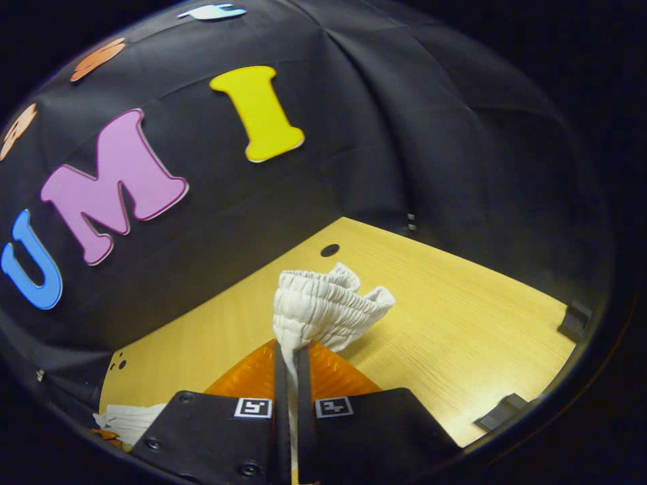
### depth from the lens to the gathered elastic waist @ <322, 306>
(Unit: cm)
Depth: 13.8 centimetres.

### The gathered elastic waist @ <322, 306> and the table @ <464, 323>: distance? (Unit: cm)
Somewhere around 25.3 centimetres.

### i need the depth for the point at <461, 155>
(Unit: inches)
I'd estimate 20.4 inches.

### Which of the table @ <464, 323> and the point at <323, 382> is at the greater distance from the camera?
The table @ <464, 323>, I'd say.

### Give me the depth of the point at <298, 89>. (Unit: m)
It's about 0.470 metres away.

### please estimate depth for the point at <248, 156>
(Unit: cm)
Around 47.9 centimetres.

